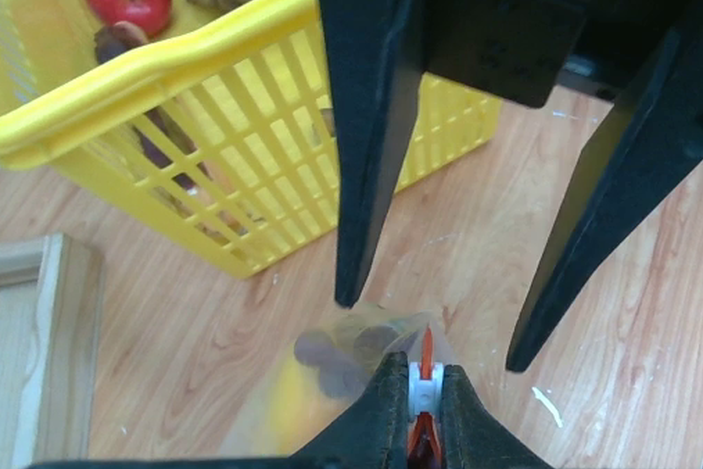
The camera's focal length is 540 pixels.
- Along the tool's pointing axis, how far past the tip is the yellow plastic basket at [240, 77]? Use cm. Use a full sentence.
- Only counting the approach direction, the yellow plastic basket at [240, 77] is forward of the fingertip plane by 17.1cm.
- Determine the left-right offset of the yellow plastic basket at [240, 77] from the fingertips. Use cm. Use a full sentence.
- The off-center distance of the yellow plastic basket at [240, 77] from the gripper centerline is 9.6cm left.
